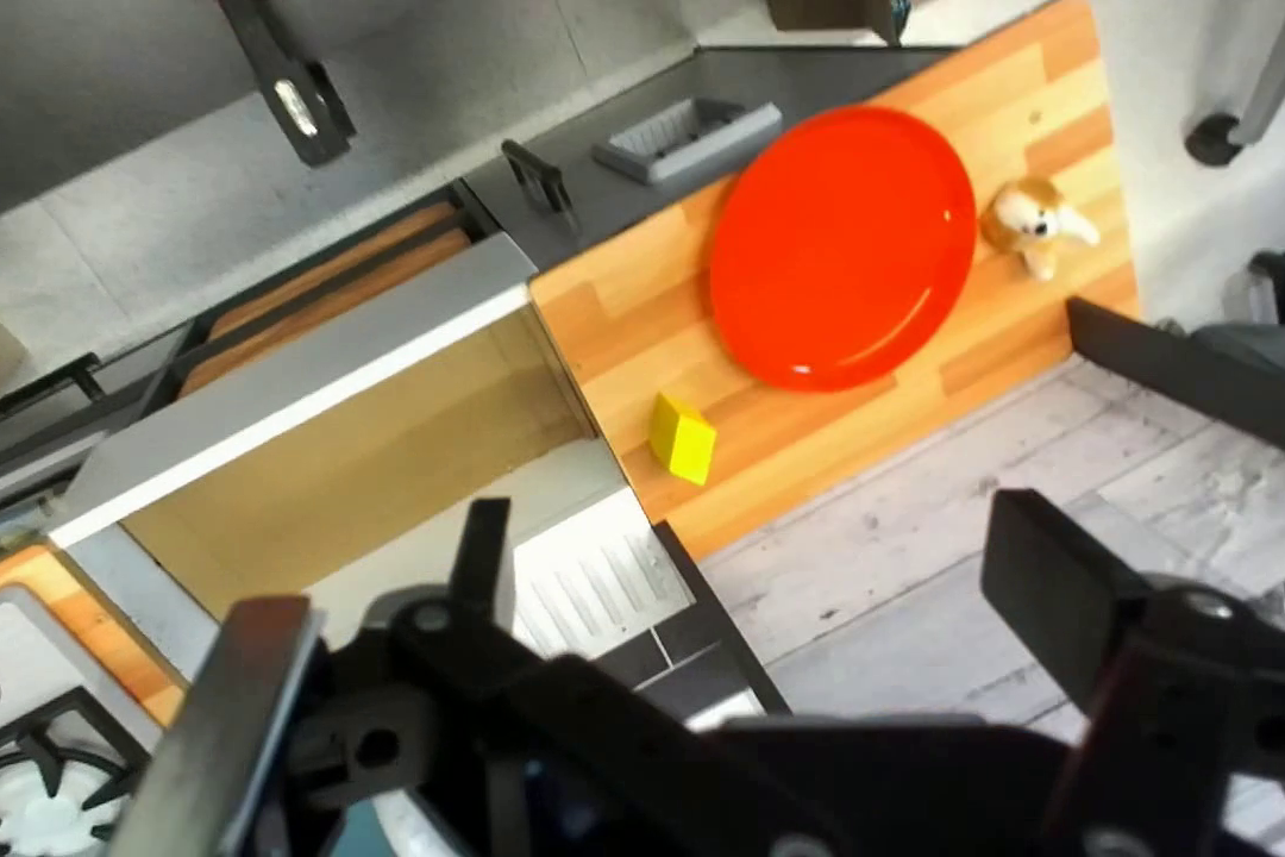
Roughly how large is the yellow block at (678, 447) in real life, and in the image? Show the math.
True size ~ 4.4 cm
Edges: (669, 470), (694, 408)
Size in pixels = sqrt((694 - 669)**2 + (470 - 408)**2) = 67 px
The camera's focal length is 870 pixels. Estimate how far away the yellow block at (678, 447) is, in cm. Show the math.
Depth = focal length * true size / size in pixels = 870 * 4.4 / 67 = 57.1 cm
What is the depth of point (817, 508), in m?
0.64
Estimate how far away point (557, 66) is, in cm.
103.7
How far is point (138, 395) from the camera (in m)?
0.85
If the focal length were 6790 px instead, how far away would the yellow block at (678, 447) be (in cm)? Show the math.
Depth = focal length * true size / size in pixels = 6790 * 4.4 / 67 = 445.9 cm
